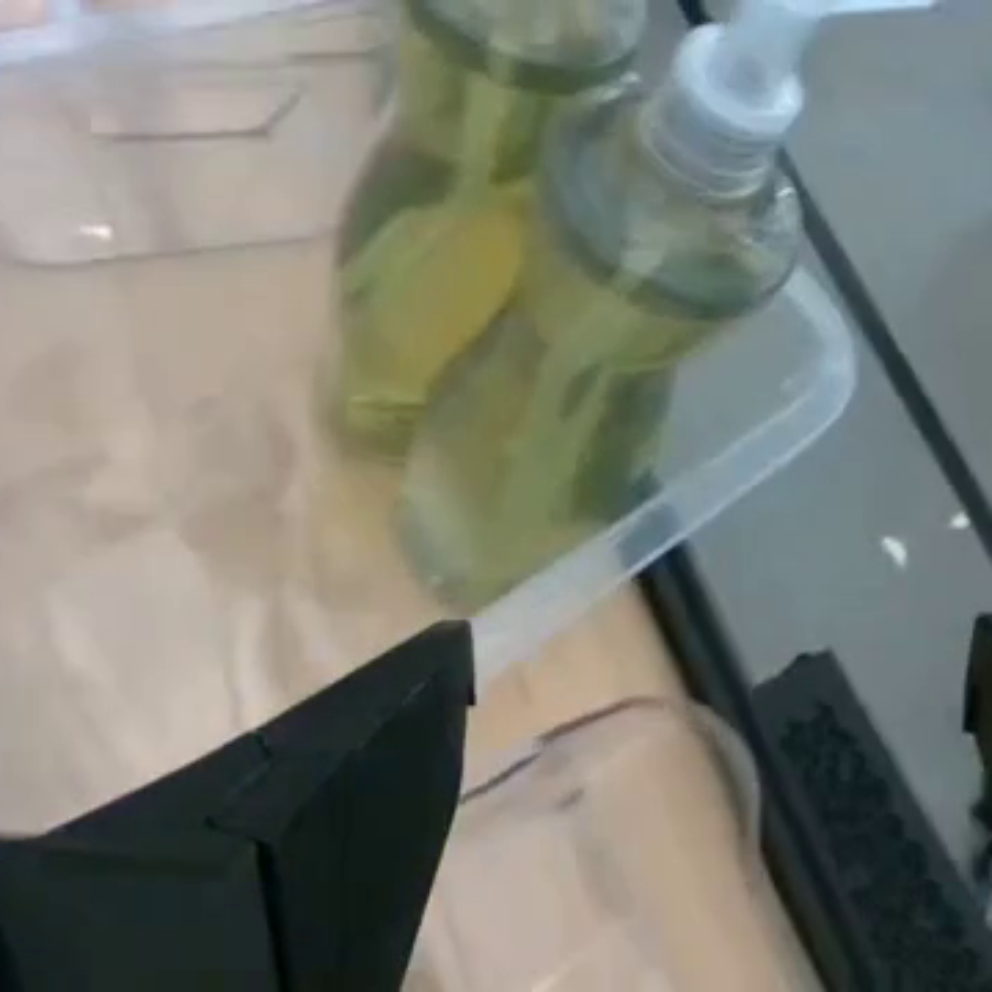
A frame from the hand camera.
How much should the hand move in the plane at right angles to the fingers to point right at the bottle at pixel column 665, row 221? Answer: Just 2mm to the left and 45mm up.
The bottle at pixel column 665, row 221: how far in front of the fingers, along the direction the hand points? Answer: Still 101mm.
